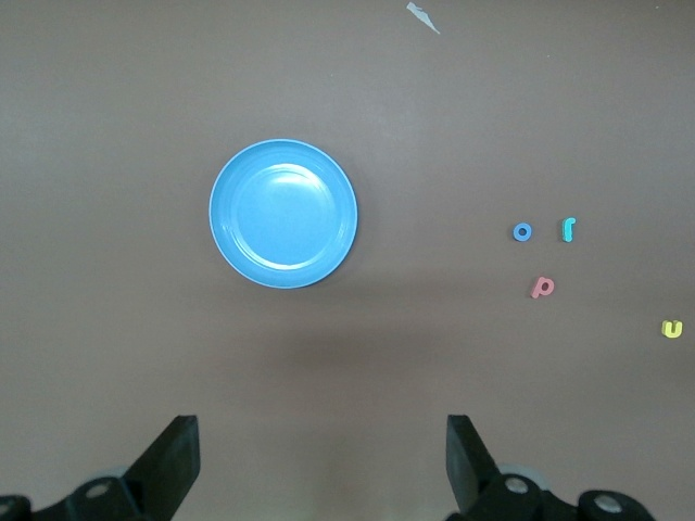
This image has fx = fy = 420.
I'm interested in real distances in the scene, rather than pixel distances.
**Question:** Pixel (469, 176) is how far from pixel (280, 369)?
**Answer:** 15 in.

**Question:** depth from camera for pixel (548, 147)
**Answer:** 22 in.

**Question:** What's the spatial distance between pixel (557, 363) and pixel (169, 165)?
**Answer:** 24 in.

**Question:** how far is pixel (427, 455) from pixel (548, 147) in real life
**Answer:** 19 in.

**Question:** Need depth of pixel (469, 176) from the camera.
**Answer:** 22 in.

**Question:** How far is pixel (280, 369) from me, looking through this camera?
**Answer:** 24 in.

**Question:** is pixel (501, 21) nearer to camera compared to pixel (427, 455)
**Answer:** Yes.

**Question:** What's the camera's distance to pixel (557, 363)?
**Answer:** 24 in.

